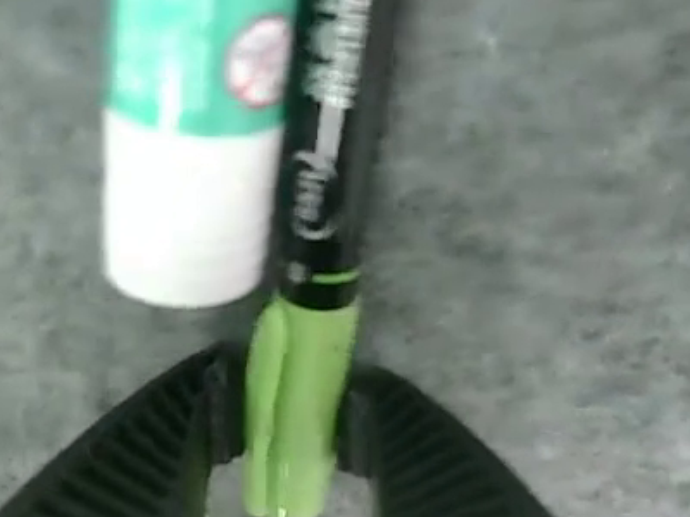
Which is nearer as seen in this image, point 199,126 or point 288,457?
point 199,126

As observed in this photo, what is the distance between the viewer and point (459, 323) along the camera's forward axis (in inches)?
4.57

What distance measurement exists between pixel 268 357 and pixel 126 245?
0.030 m

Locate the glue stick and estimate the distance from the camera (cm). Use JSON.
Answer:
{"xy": [200, 54], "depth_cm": 8.6}

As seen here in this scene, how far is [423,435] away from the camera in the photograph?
0.107m

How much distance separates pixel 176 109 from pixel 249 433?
0.055m

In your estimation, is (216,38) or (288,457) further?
(288,457)

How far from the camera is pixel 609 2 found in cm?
9.6

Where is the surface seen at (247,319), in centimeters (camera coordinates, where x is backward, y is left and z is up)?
(-11.9, 1.5, -0.9)

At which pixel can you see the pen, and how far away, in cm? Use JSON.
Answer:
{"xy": [338, 54], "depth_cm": 9.5}

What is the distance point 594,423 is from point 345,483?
42 millimetres

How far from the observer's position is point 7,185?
10.7 centimetres

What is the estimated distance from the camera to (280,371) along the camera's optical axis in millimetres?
116

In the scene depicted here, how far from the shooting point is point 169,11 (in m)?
0.084

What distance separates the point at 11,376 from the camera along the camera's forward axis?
0.397 feet

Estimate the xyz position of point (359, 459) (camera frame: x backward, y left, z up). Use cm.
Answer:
(-11.4, -0.2, -2.9)

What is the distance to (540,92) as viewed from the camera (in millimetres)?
101

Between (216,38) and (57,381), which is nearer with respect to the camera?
(216,38)

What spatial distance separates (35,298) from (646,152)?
8.9 cm
